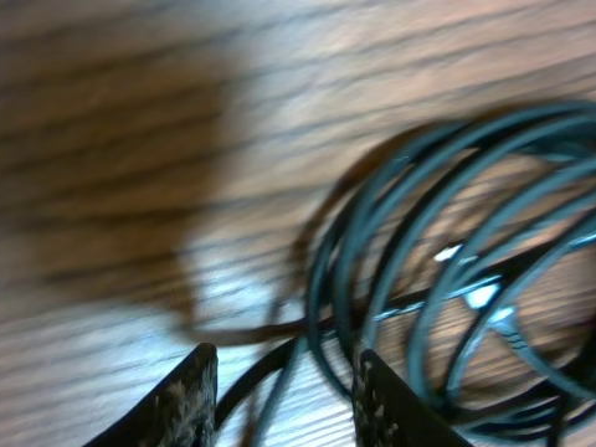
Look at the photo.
[request] The spot at x=553, y=348 and the spot at x=145, y=55: which of them is farther from the lens?
[reply] The spot at x=553, y=348
[request] What's the distance from my viewpoint to the spot at x=160, y=144? A rough figure will do. Write numbers in words.
[reply] Three inches
[request] What's the front-to-back distance from the spot at x=5, y=153 to the spot at x=401, y=330, relative to the camera? A rough figure will do. Write numbers in words.
[reply] Two inches
[request] From the camera, how far is the spot at x=117, y=94? A rough figure will do. Write numbers in words.
[reply] Three inches
